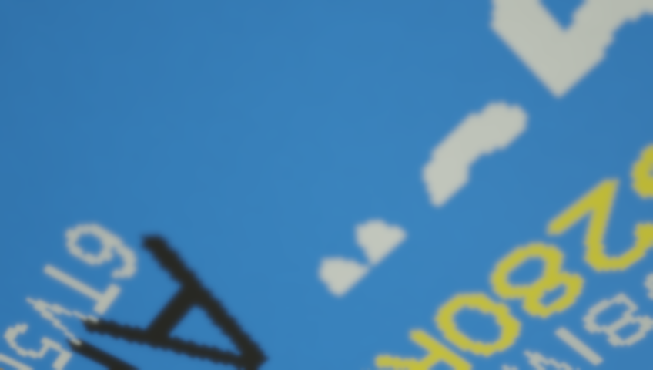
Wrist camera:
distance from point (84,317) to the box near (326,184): 1.6 cm
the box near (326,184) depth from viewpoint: 1.6 cm
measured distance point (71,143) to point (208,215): 0.6 cm
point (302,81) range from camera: 1.4 cm
